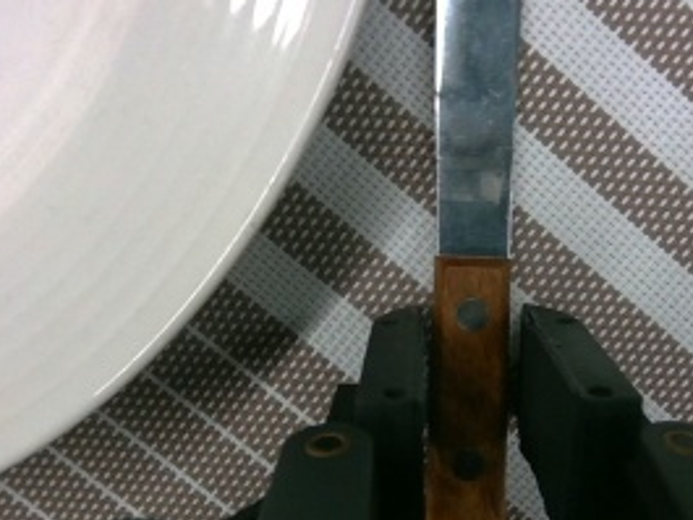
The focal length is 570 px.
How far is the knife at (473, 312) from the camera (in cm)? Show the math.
Physical size ≈ 1.3 cm
Edge pixels: (433, 311), (508, 313)
Size in pixels = √((508 - 433)² + (313 - 311)²) = 75 px
Distance = focal length × physical size / size in pixels = 570 × 1.3 / 75 = 9.9 cm
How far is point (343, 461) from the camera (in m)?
0.06
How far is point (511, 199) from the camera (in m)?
0.10
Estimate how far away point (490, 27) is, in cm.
9.9
